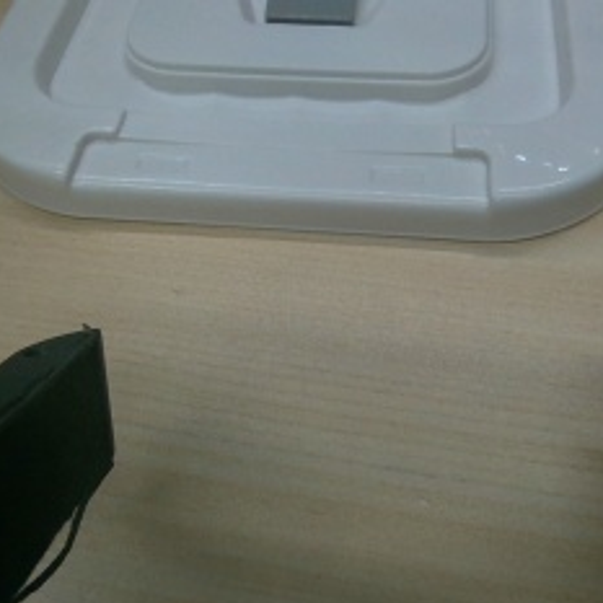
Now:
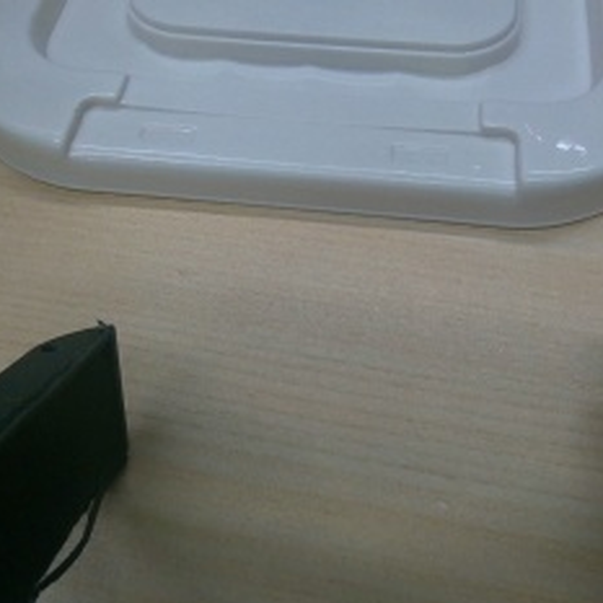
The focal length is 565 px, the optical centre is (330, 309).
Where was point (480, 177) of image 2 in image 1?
[453, 195]
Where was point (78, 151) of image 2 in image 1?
[80, 181]
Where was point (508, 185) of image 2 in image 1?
[480, 201]
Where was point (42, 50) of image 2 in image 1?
[46, 90]
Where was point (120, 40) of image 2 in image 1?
[118, 77]
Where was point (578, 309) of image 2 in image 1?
[550, 316]
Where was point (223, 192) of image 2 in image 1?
[215, 216]
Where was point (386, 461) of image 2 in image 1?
[370, 463]
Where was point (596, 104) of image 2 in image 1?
[562, 124]
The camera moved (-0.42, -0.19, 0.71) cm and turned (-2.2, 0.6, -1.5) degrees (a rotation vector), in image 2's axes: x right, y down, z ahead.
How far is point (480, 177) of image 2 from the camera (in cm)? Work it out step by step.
Match in image 1: (453, 195)
Lens distortion: small
Corrected for the turn = (453, 195) rotated by (2.2, -0.6, 1.5) degrees = (451, 176)
Parallax in x = 451 - 480 = -29 px
Pixels from centre = 451 - 330 = 121 px
Depth = (focal length · move right - pixels from centre · move ahead) / parallax = (565 · (-0.42) - 121 · 0.71) / (-29) = (-237.3 - 85.91) / (-29) = -323.21 / (-29) = 11.1 cm
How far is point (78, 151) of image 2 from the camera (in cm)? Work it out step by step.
Match in image 1: (80, 181)
Lens distortion: small
Corrected for the turn = (80, 181) rotated by (2.2, -0.6, 1.5) degrees = (74, 151)
Parallax in x = 74 - 78 = -4 px, too small to triangulate
Depth by eye ≈ 11.7 cm
